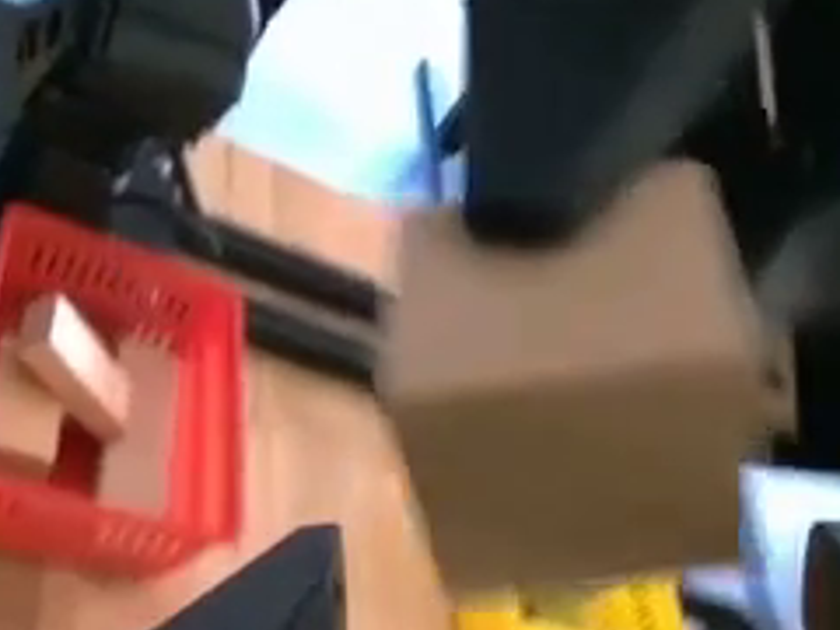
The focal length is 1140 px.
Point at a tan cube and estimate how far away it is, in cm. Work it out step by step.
Pixel: (572, 355)
Opposite edges: (393, 424), (760, 350)
Size in the image = sqrt((760 - 393)^2 + (424 - 350)^2) = 374 px
Actual size ≈ 3.3 cm
Distance = focal length * actual size / size in the image = 1140 * 3.3 / 374 = 10.1 cm
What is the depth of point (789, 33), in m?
0.18
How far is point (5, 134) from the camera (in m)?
0.55
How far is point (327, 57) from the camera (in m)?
2.63
